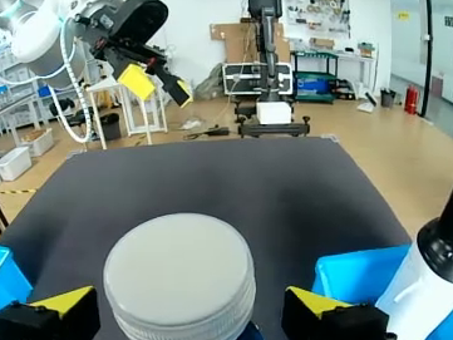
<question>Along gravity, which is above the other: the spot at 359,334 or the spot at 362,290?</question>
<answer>spot at 359,334</answer>
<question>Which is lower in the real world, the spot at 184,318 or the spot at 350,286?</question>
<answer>spot at 350,286</answer>
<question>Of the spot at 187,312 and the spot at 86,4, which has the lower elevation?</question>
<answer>spot at 187,312</answer>
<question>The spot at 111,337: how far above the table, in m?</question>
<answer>0.000</answer>
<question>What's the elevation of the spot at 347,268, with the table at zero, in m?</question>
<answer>0.060</answer>
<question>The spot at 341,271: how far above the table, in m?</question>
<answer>0.057</answer>
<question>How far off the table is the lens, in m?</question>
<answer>0.246</answer>
